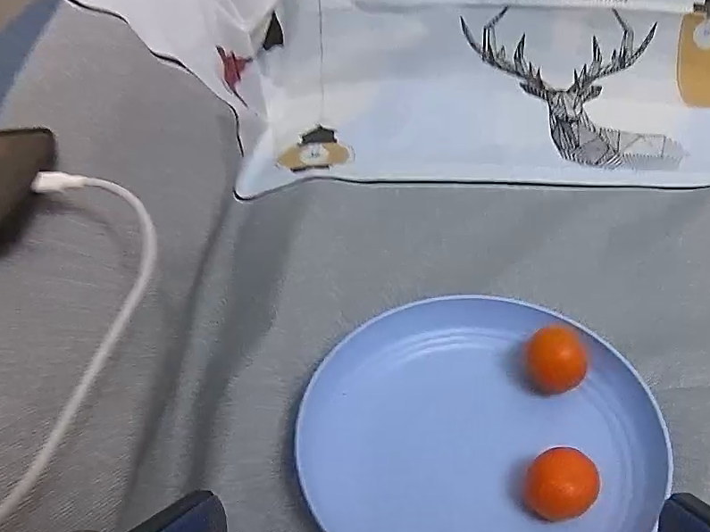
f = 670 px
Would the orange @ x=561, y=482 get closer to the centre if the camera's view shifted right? yes
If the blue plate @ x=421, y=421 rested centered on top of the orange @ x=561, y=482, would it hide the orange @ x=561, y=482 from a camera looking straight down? yes
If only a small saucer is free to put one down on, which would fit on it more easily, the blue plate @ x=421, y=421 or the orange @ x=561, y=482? the orange
